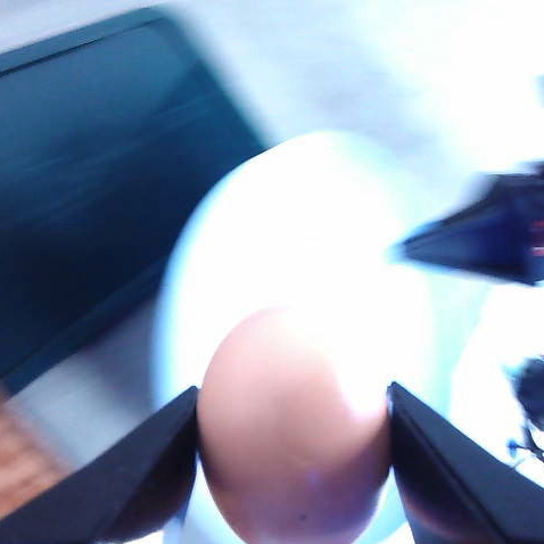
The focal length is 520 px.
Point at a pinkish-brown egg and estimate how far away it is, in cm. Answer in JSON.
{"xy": [293, 414], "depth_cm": 9.4}
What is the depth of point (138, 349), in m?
0.307
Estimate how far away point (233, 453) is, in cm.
9.6
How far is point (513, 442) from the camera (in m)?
0.467
